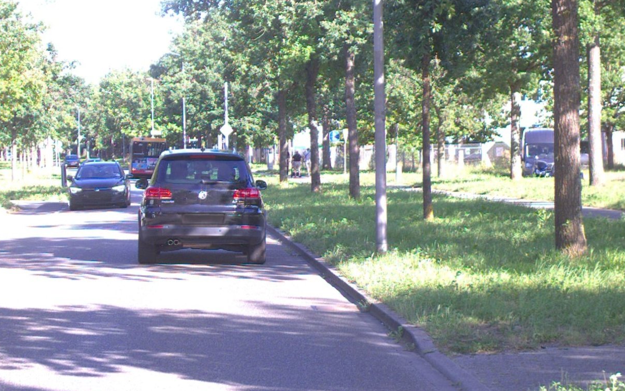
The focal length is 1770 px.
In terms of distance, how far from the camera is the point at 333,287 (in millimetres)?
20178

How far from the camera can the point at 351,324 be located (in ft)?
51.9

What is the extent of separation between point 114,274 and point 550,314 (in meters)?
8.43

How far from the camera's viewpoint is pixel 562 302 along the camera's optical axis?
1531cm

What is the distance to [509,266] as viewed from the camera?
19357mm

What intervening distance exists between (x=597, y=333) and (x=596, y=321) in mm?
490

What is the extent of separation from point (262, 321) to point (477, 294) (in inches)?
77.2

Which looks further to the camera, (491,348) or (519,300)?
(519,300)

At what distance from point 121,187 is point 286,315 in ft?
123

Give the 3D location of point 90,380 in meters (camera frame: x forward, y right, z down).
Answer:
(11.92, -1.50, 1.24)

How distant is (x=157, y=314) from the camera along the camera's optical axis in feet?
54.8

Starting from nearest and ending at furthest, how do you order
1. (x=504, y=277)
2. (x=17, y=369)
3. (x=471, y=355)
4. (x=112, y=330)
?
(x=17, y=369) → (x=471, y=355) → (x=112, y=330) → (x=504, y=277)

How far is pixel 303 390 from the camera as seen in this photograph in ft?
37.4

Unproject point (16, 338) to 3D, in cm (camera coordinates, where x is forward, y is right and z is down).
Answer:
(1449, -244, 117)

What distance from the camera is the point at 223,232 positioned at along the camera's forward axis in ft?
79.6

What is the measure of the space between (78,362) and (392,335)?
3213 millimetres

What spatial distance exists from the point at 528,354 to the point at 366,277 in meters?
7.22

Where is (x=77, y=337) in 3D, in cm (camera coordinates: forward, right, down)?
(1454, -194, 116)

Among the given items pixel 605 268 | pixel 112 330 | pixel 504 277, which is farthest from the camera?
pixel 605 268

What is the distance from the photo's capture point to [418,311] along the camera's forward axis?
15868 mm

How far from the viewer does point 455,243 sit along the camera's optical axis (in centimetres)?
2356

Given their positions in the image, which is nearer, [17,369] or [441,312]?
[17,369]

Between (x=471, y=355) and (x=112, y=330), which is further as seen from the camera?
(x=112, y=330)
